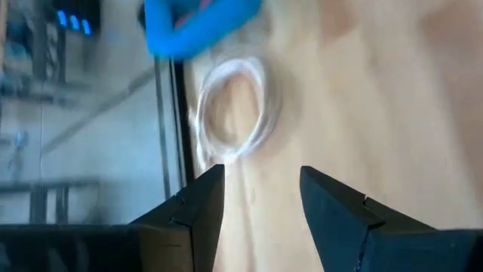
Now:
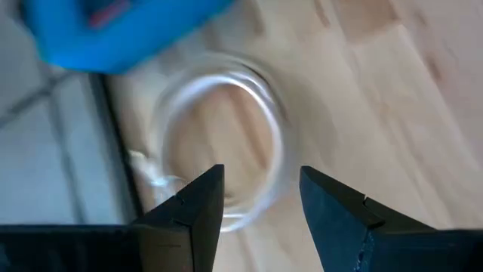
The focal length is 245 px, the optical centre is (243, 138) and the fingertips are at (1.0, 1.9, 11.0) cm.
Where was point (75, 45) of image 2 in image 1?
[164, 40]
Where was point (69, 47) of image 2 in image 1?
[161, 41]
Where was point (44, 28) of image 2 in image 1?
[149, 28]
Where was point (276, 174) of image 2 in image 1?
[262, 126]
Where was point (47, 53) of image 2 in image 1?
[149, 45]
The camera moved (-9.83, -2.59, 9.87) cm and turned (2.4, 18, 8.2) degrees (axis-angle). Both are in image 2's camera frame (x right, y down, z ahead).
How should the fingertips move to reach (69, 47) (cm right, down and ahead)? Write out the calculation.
In image 1: (161, 41)
Lens distortion: small, but the point shifts too little to triangulate reliably
Estimated depth: about 21.5 cm
Right of the camera: about -15.5 cm
Down from the camera: about -8.1 cm
Offset = (right, down, depth) - fingertips = (-15.5, -8.1, 21.5) - (1.0, 1.9, 11.0) = (-16.5, -10.0, 10.5) cm
If I closed now, would that point be between the fingertips? no
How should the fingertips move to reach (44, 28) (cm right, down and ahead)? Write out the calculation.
In image 1: (149, 28)
Lens distortion: small, but the point shifts too little to triangulate reliably
Estimated depth: about 22.8 cm
Right of the camera: about -18.8 cm
Down from the camera: about -10.4 cm
Offset = (right, down, depth) - fingertips = (-18.8, -10.4, 22.8) - (1.0, 1.9, 11.0) = (-19.8, -12.3, 11.8) cm
If I closed now, would that point be between the fingertips? no
